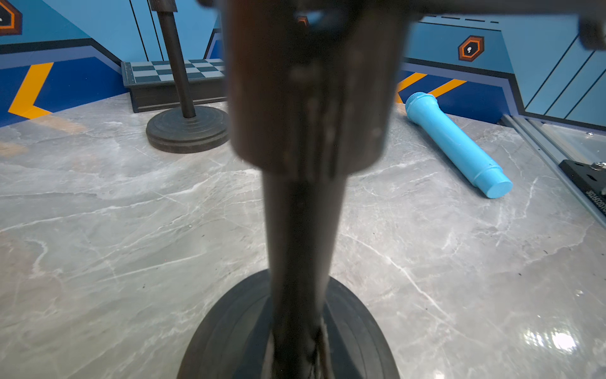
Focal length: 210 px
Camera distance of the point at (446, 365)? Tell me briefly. 12.7 centimeters.
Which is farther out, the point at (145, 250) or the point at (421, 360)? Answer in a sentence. The point at (145, 250) is more distant.
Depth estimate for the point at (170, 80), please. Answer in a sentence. It's 35.6 centimeters away.
